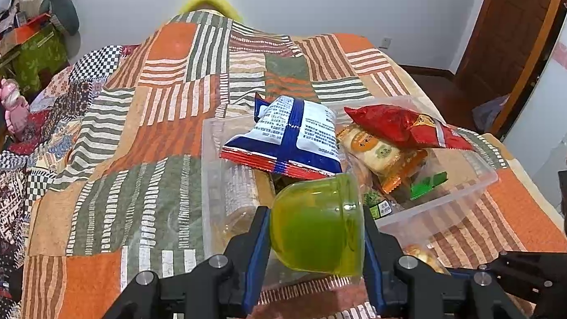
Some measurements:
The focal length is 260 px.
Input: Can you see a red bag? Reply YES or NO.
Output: YES.
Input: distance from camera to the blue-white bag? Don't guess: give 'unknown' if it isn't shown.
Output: Approximately 0.184 metres.
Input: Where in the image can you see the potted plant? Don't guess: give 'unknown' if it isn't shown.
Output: unknown
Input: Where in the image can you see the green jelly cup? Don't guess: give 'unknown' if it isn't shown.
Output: <319, 227>
